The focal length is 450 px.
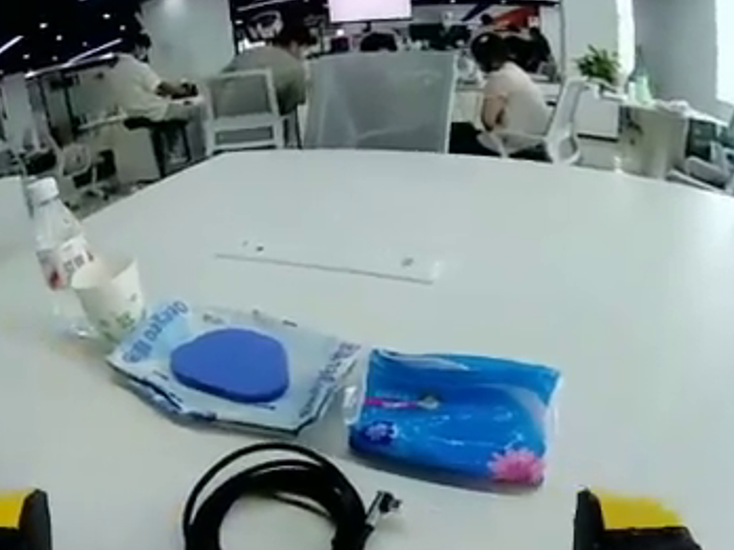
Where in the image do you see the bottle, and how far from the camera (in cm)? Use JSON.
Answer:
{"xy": [53, 247], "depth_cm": 37.9}

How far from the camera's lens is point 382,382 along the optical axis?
0.310 meters

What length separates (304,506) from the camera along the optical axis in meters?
0.258

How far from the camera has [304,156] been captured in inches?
44.05

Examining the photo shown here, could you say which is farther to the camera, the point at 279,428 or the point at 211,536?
the point at 279,428

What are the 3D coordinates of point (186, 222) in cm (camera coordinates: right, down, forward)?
(-31.3, -9.6, 73.6)

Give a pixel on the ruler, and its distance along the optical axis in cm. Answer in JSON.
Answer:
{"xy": [336, 264], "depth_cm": 55.7}

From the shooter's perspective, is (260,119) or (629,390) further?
(260,119)

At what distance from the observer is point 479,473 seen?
0.866 ft

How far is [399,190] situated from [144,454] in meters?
0.645

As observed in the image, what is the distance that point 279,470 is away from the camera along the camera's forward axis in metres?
0.275

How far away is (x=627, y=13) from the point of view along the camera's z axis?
3843mm

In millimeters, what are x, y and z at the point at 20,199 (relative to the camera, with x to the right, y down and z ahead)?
(-1771, -432, 1781)

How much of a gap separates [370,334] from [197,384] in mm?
168

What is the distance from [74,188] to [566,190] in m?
4.592

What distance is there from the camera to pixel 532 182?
2.797 feet

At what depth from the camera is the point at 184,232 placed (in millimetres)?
689

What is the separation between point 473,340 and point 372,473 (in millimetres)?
174

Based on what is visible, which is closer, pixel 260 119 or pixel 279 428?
pixel 279 428
